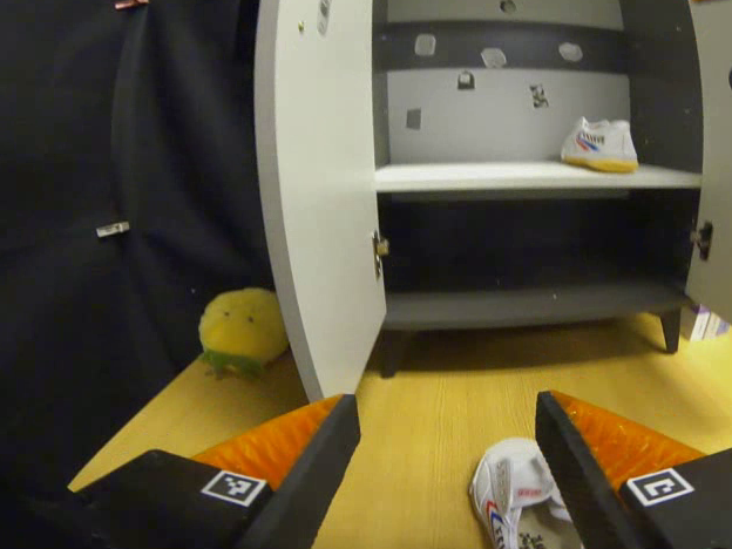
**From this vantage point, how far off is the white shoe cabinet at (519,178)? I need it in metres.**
Approximately 0.404 m.

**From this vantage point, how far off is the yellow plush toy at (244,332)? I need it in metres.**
Approximately 0.576 m.

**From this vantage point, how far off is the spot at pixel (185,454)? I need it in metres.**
Approximately 0.414 m.

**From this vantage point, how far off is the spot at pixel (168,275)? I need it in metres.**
Approximately 0.937 m.

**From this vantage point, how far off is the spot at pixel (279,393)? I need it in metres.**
Approximately 0.547 m.

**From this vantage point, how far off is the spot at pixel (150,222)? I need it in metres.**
Approximately 0.865 m.

